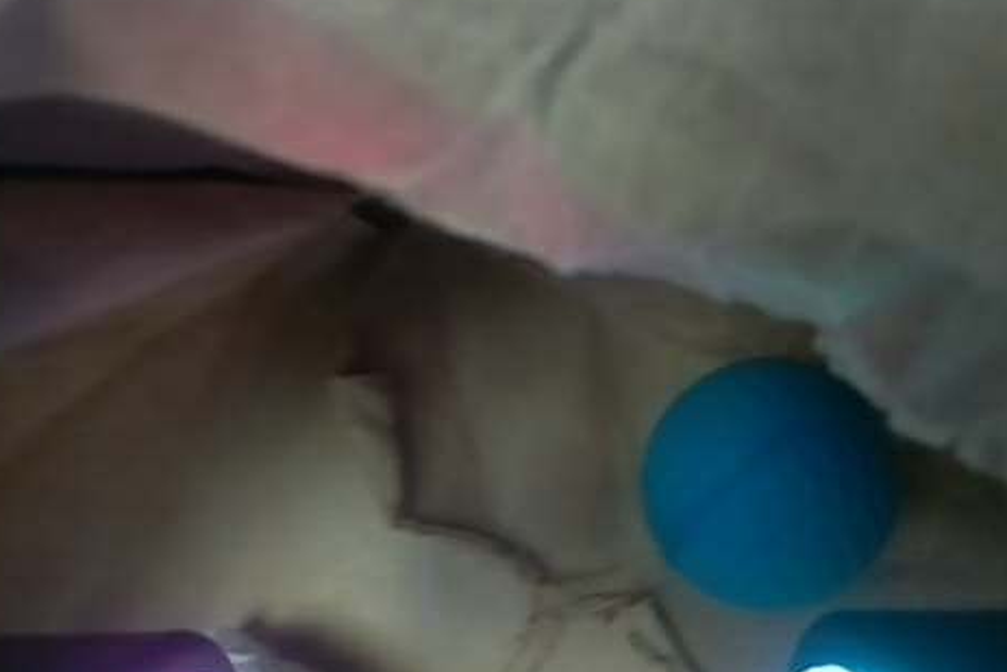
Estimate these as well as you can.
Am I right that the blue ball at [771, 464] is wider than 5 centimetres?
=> Nope
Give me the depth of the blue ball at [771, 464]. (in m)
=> From the lens, the blue ball at [771, 464] is about 0.103 metres away.
